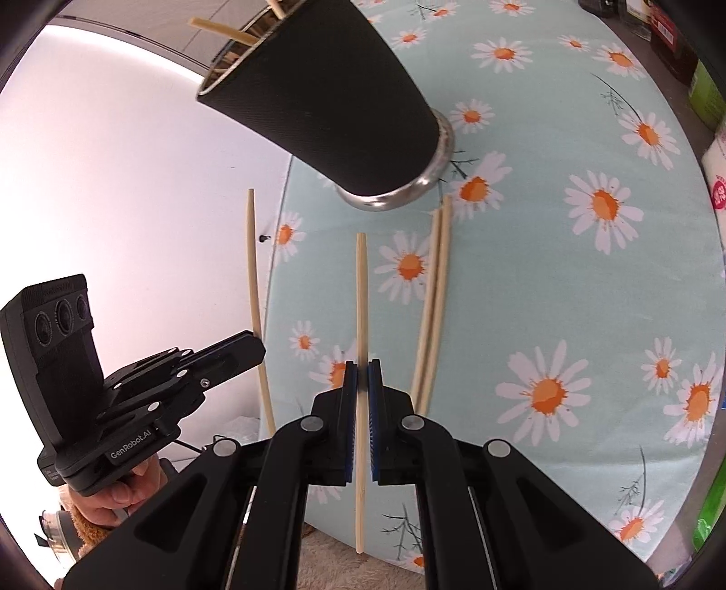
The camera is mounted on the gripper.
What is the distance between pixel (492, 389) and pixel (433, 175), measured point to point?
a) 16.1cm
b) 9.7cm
a
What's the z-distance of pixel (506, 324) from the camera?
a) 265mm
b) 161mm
b
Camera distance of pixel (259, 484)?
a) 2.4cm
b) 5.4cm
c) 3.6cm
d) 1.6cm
b
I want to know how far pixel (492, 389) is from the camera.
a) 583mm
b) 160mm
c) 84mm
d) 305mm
b
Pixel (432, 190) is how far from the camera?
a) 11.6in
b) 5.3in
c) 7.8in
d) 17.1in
c
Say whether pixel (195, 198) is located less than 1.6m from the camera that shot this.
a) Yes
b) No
a
